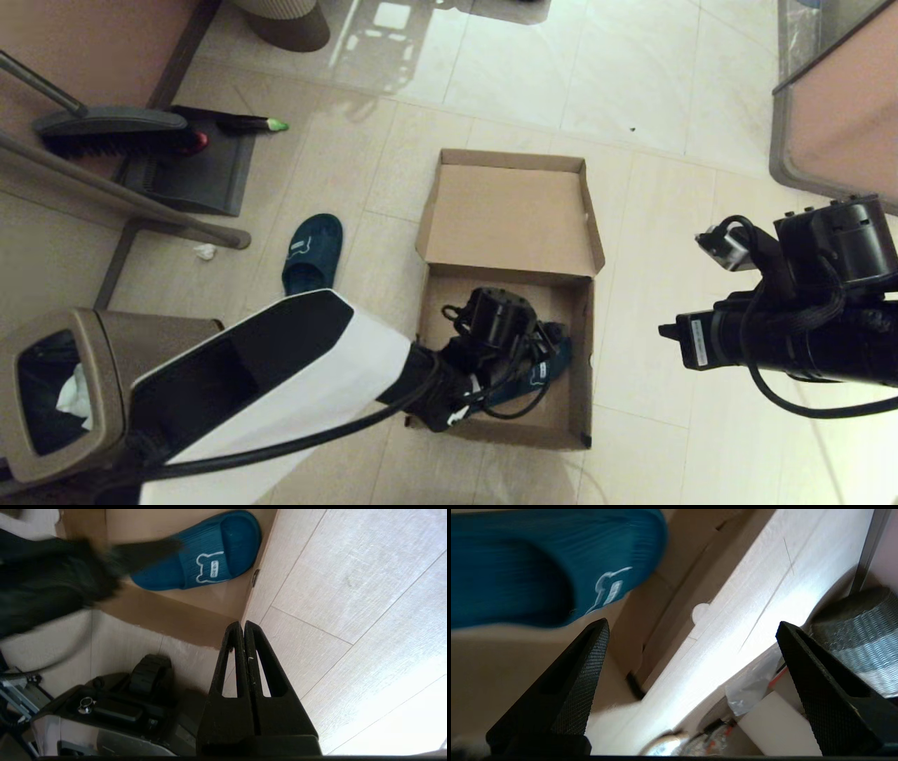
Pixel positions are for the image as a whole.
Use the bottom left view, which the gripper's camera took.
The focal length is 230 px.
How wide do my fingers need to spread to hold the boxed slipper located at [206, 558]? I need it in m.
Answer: roughly 0.100 m
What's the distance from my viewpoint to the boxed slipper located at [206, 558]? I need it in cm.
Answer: roughly 38.3 cm
